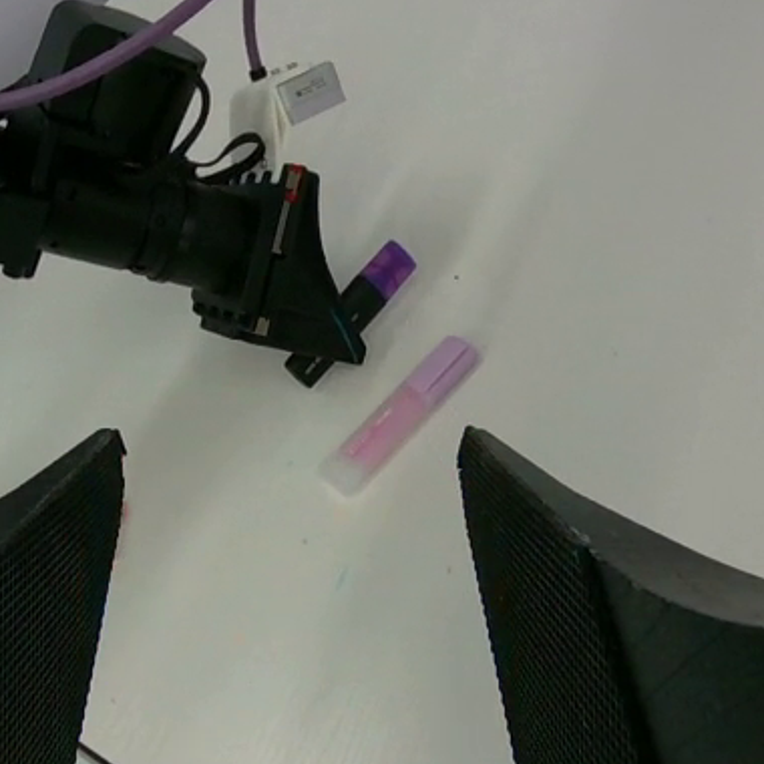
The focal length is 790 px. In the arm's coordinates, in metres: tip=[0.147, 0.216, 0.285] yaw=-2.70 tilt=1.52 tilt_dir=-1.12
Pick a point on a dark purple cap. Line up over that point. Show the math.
Dark purple cap: at (393, 264)
Going straight down, the gripper lands at: (473, 736)
Offset right in the picture ≈ -0.007 m
Offset up in the picture ≈ 0.260 m
Picture right, in the arm's axes = (cos(yaw), sin(yaw)) = (cos(-2.70), sin(-2.70)) = (-0.904, -0.427)
Picture up, in the arm's axes = (-sin(yaw), cos(yaw)) = (0.427, -0.904)
Move = offset right × picture right + offset up × picture up = -0.007 × (-0.904, -0.427) + 0.260 × (0.427, -0.904) = (0.117, -0.232) m
Goal = tip + move = (0.147, 0.216) + (0.117, -0.232) = (0.264, -0.016) m
Length of the move = √(0.117² + (-0.232)²) = 0.260 m
Lined up to begin with (within 0.02 m)? 0.260 ≥ 0.02, so no
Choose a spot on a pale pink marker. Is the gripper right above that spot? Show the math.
Pale pink marker: at (366, 451)
Going straight down, the gripper lands at: (473, 736)
Offset right in the picture ≈ -0.037 m
Offset up in the picture ≈ 0.148 m
Picture right, in the arm's axes = (cos(yaw), sin(yaw)) = (cos(-2.70), sin(-2.70)) = (-0.904, -0.427)
Picture up, in the arm's axes = (-sin(yaw), cos(yaw)) = (0.427, -0.904)
Move = offset right × picture right + offset up × picture up = -0.037 × (-0.904, -0.427) + 0.148 × (0.427, -0.904) = (0.097, -0.118) m
Goal = tip + move = (0.147, 0.216) + (0.097, -0.118) = (0.244, 0.098) m
Length of the move = √(0.097² + (-0.118)²) = 0.153 m
Lined up (within 0.02 m)? 0.153 ≥ 0.02, so no
